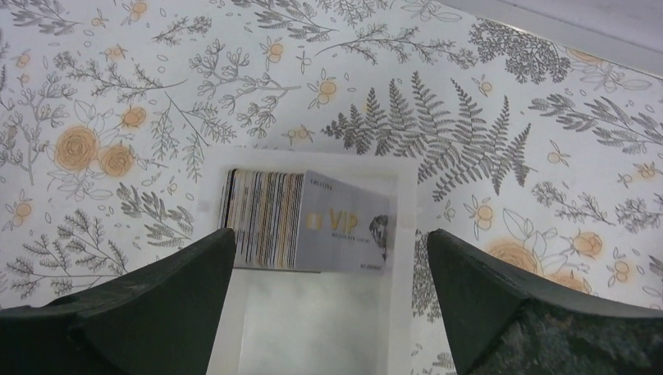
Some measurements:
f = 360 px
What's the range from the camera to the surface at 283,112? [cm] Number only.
28.9

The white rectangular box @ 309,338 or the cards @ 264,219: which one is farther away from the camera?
white rectangular box

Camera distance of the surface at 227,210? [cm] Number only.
20.1

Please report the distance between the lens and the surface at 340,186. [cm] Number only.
21.3

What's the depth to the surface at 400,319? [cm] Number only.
17.5

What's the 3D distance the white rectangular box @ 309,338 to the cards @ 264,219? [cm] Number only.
10.7

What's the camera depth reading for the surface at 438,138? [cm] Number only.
27.3

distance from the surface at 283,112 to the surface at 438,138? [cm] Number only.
12.5

